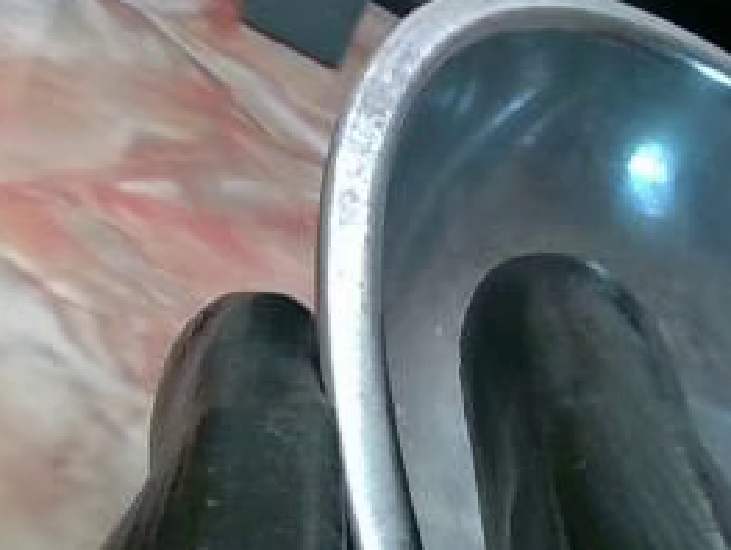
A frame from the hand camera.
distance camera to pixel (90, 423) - 0.284 meters
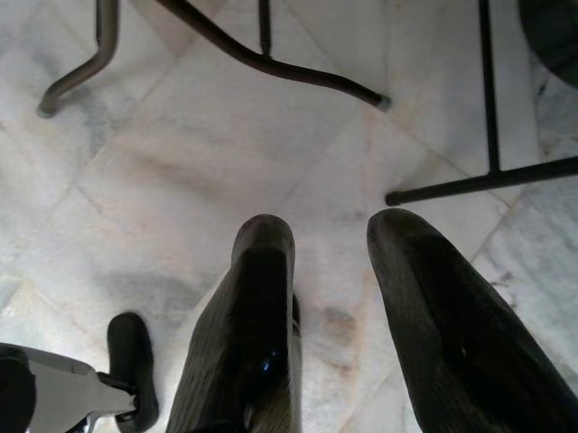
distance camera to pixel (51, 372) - 0.362 meters
